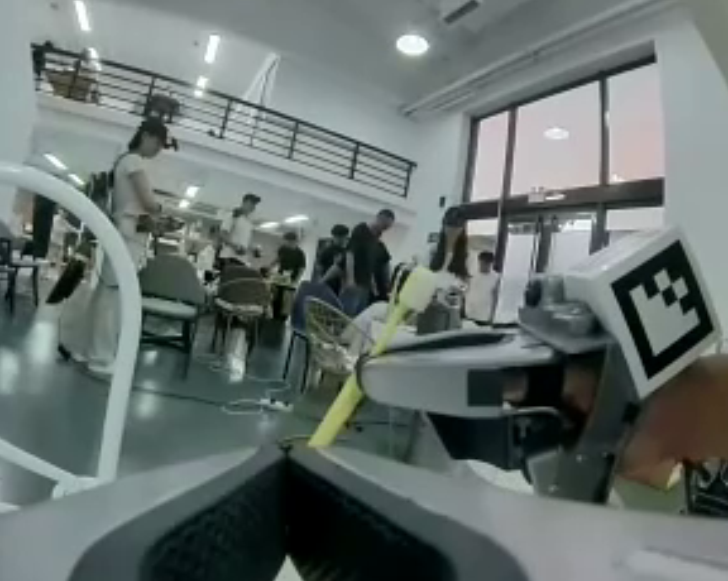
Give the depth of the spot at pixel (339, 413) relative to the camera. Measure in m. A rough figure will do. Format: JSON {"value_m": 0.2}
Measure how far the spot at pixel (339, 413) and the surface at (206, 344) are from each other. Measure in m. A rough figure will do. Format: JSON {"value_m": 3.5}
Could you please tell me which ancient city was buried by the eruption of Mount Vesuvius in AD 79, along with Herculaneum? The city of Pompeii was buried by that eruption.
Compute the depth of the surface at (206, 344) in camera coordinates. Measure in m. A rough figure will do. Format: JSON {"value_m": 3.4}
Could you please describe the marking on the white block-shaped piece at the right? It has a black-and-white square marker with a blocky pattern inside a thick black border.
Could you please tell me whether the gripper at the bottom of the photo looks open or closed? It looks nearly or fully closed.
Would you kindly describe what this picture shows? It shows a tilted view of a bright, high-ceilinged room with several people, chairs and a railed upper level, with gripper parts and a long yellow object in the foreground.
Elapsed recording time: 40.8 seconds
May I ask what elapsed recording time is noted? The noted elapsed recording time is 40.8 seconds.
